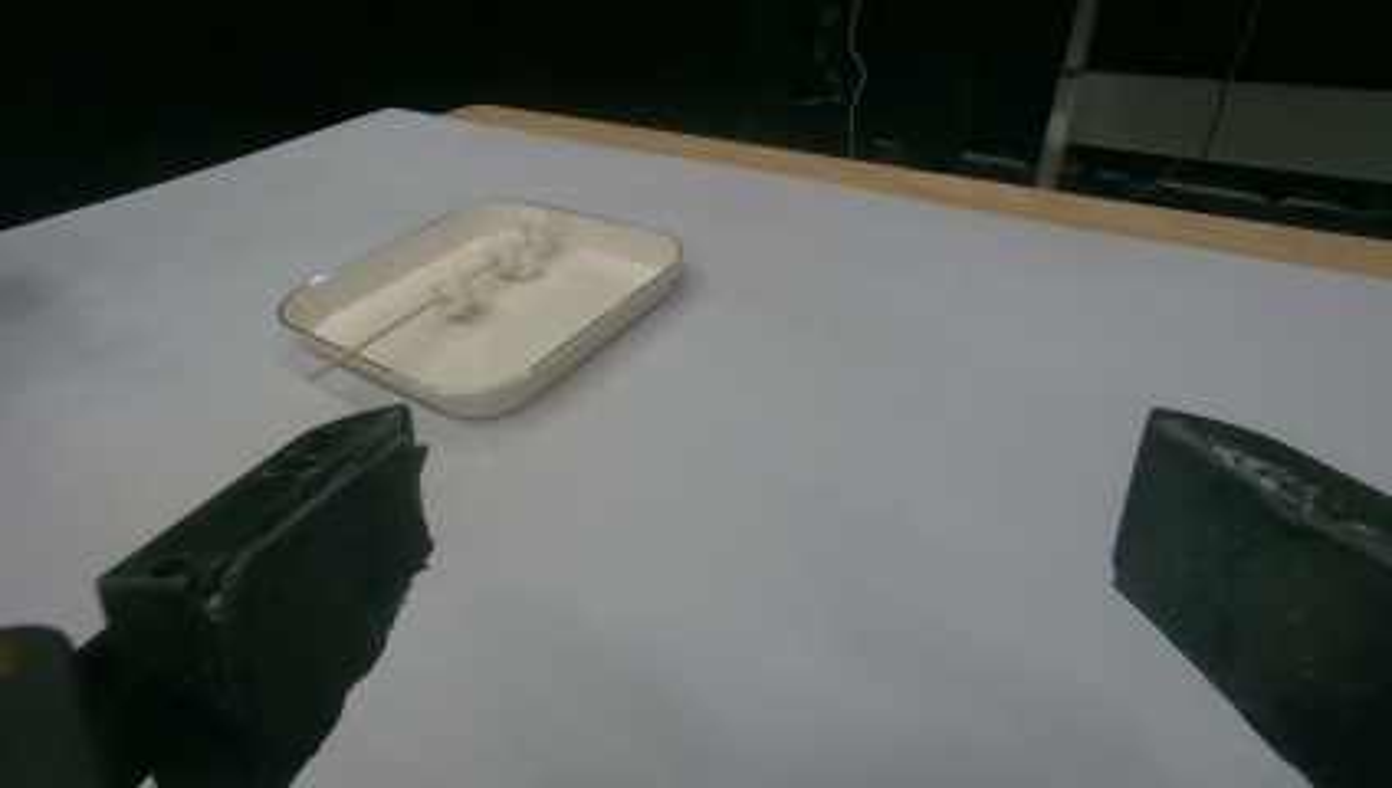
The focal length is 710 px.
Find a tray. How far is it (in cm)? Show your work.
Position in the image: (477, 362)
Endpoints: (358, 370), (655, 231)
Apparent span = √((655 − 358)² + (370 − 231)²) = 328 px
Real span ≈ 15.6 cm
Distance = focal length × real span ÷ apparent span = 710 × 15.6 ÷ 328 = 33.8 cm
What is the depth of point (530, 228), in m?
0.402
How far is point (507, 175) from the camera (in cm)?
49.6
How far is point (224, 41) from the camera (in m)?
1.030
